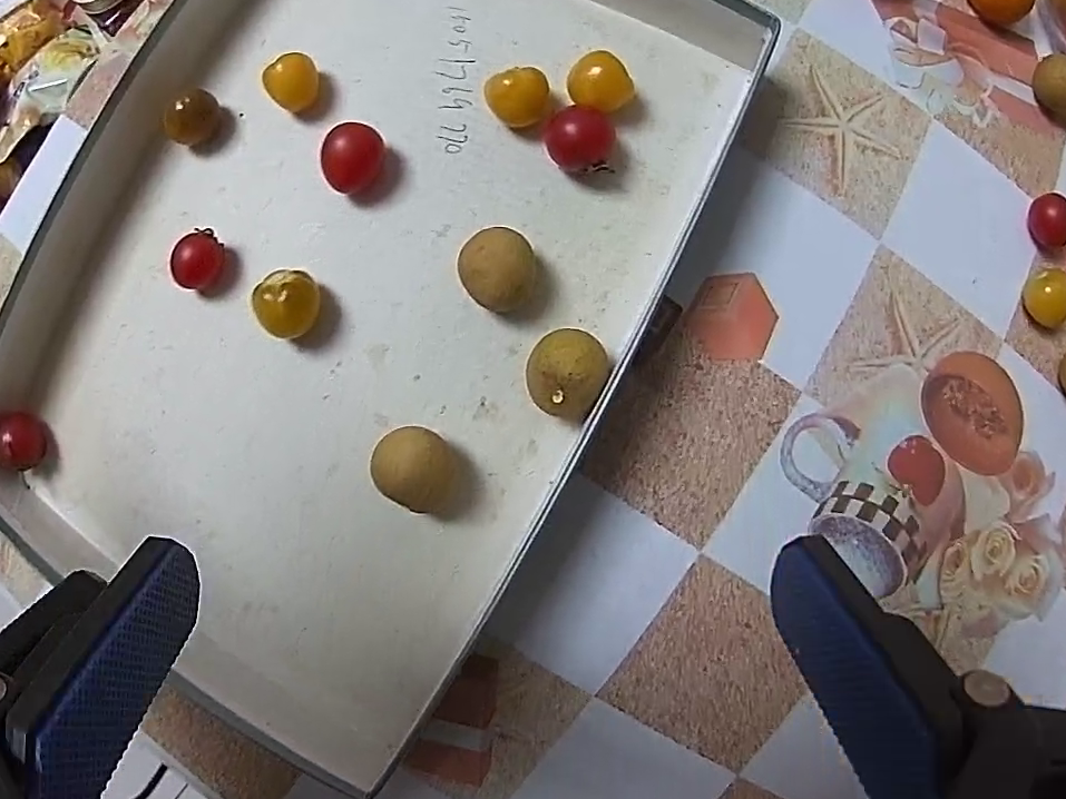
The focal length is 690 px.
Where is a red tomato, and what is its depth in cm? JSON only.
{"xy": [353, 149], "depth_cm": 21.9}
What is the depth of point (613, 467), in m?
0.222
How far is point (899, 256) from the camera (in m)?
0.217
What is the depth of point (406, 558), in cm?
22.2
